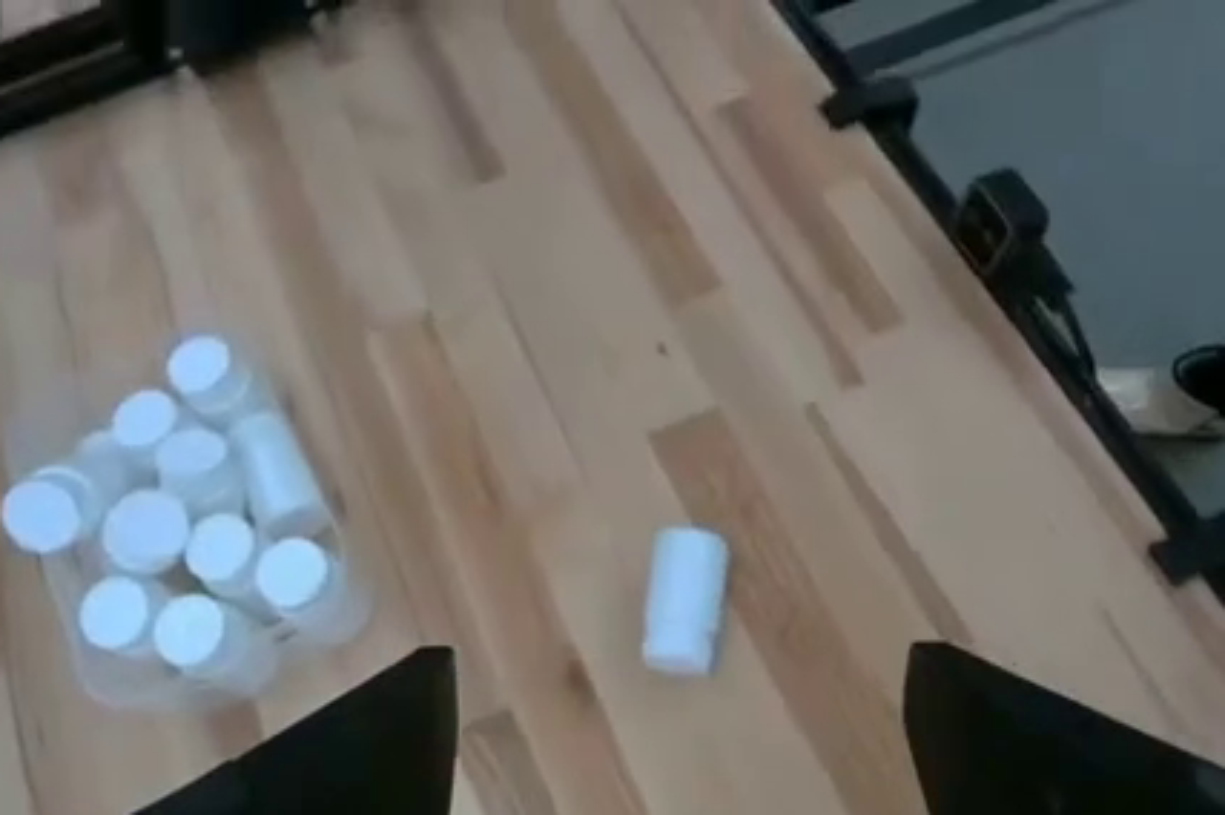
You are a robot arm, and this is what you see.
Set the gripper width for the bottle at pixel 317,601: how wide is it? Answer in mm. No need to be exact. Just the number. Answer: 39
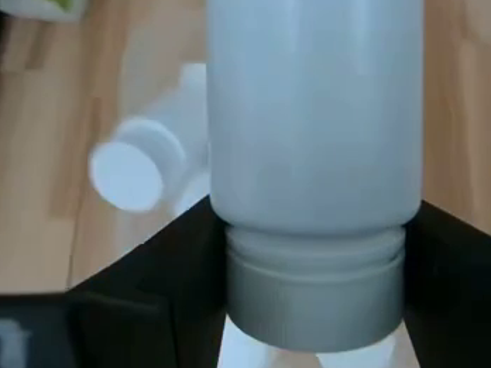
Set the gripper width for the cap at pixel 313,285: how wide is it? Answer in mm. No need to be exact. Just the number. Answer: 19
